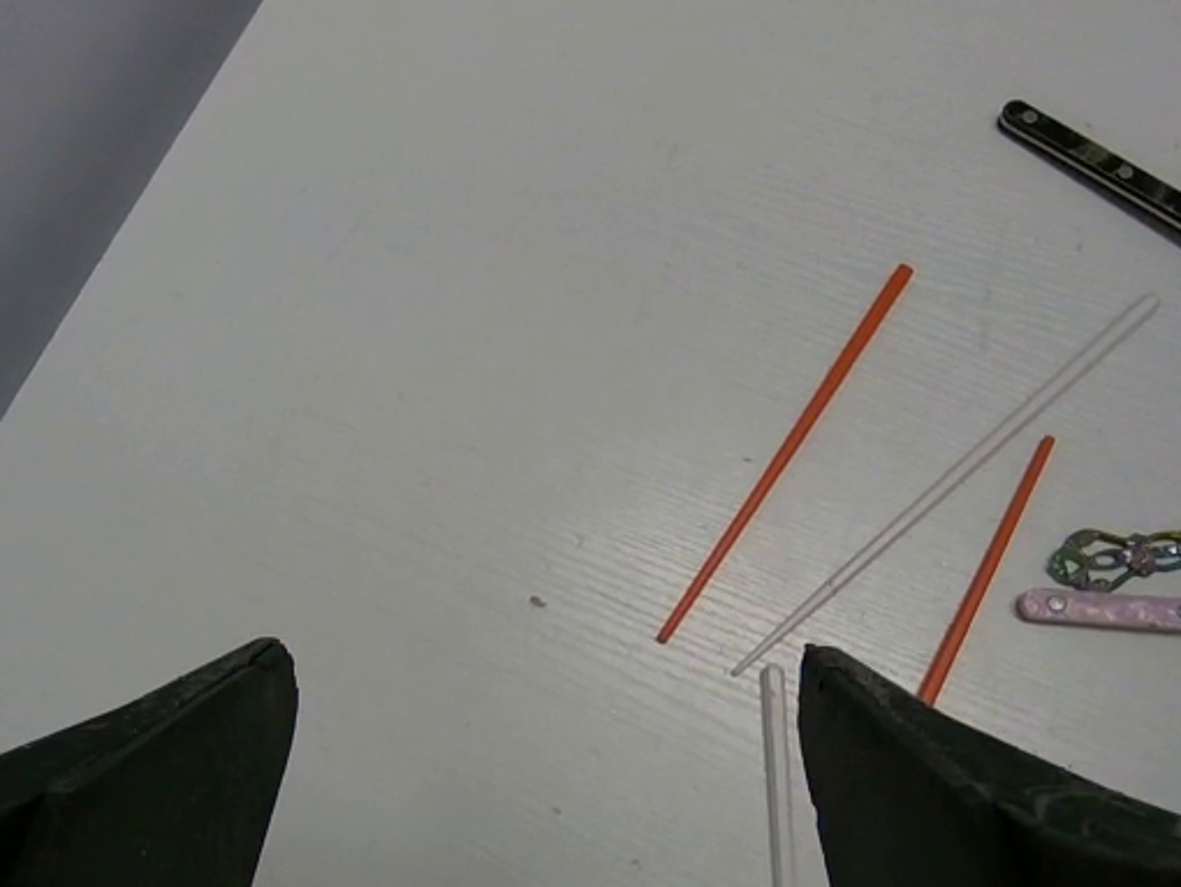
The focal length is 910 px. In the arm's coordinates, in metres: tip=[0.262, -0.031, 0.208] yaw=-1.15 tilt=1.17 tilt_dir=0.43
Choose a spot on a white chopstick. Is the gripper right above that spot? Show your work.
White chopstick: pixel (781, 874)
Where the gripper would land: (576, 753)
Offset right in the picture ≈ 0.074 m
Offset up in the picture ≈ -0.043 m
Picture right, in the arm's axes = (cos(yaw), sin(yaw)) = (cos(-1.15), sin(-1.15)) = (0.408, -0.913)
Picture up, in the arm's axes = (-sin(yaw), cos(yaw)) = (0.913, 0.408)
Move = offset right × picture right + offset up × picture up = 0.074 × (0.408, -0.913) + (-0.043) × (0.913, 0.408) = (-0.009, -0.085) m
New position = tip + move = (0.262, -0.031) + (-0.009, -0.085) = (0.253, -0.116) m
Length of the move = √((-0.009)² + (-0.085)²) = 0.085 m
Lined up (within 0.02 m)? 0.085 ≥ 0.02, so no
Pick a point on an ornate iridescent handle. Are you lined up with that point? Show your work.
Ornate iridescent handle: pixel (1149, 552)
Where the gripper would land: (576, 753)
Offset right in the picture ≈ 0.219 m
Offset up in the picture ≈ 0.074 m
Picture right, in the arm's axes = (cos(yaw), sin(yaw)) = (cos(-1.15), sin(-1.15)) = (0.408, -0.913)
Picture up, in the arm's axes = (-sin(yaw), cos(yaw)) = (0.913, 0.408)
Move = offset right × picture right + offset up × picture up = 0.219 × (0.408, -0.913) + 0.074 × (0.913, 0.408) = (0.157, -0.170) m
New position = tip + move = (0.262, -0.031) + (0.157, -0.170) = (0.419, -0.201) m
Length of the move = √(0.157² + (-0.170)²) = 0.231 m
Lined up (within 0.02 m)? 0.231 ≥ 0.02, so no
